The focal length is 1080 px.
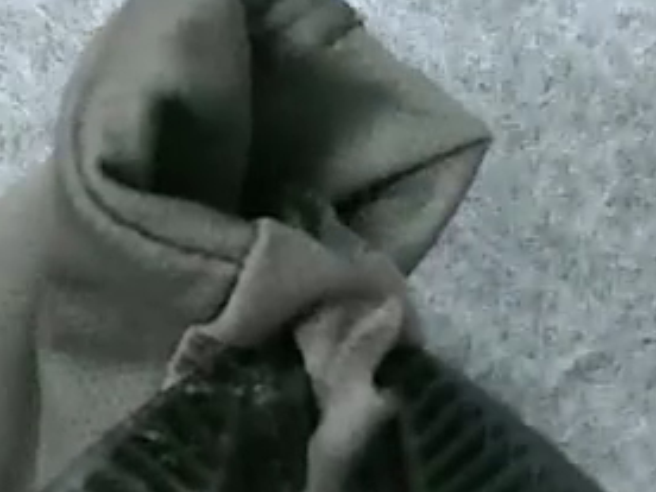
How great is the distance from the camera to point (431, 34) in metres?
0.188

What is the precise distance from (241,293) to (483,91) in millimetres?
81

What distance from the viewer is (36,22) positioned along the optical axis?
201mm

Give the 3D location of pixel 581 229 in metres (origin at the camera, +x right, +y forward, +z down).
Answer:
(0.043, 0.182, -0.003)

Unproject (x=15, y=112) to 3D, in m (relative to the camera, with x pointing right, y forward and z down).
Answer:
(-0.057, 0.200, -0.024)

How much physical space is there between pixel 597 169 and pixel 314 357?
0.260ft

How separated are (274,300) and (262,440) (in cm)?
1.6

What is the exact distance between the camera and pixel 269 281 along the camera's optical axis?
0.121 m

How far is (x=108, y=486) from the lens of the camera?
10.4cm

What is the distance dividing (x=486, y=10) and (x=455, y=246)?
0.137 ft

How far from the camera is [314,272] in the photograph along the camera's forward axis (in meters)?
0.123

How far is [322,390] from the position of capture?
125mm

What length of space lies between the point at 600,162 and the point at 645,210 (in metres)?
0.011

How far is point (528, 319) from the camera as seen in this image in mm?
183

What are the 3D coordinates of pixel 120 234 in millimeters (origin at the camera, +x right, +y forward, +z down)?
(-23, 121, -1)

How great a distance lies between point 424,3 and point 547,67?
0.97 inches

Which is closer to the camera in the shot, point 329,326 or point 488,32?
point 329,326

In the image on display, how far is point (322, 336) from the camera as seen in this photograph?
0.125m

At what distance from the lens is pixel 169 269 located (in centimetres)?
12.2
